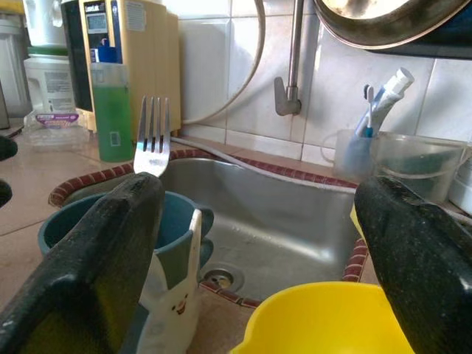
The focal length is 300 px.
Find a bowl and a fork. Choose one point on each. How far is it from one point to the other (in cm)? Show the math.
Bowl: pixel (332, 306), depth ≈ 17.0 cm
Fork: pixel (153, 149), depth ≈ 21.4 cm
Gap across the image ≈ 15.0 cm
Depth gap = 21.4 - 17.0 = 4.4 cm
Straight-line distance = sqrt(gap across the image^2 + depth gap^2) = sqrt(15.0^2 + 4.4^2) = 15.6 cm
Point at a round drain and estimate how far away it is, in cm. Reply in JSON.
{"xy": [222, 274], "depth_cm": 51.6}
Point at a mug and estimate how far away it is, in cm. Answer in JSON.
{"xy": [163, 327], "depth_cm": 15.4}
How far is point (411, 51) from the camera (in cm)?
46.9
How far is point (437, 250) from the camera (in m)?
0.06
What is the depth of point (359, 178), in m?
0.51
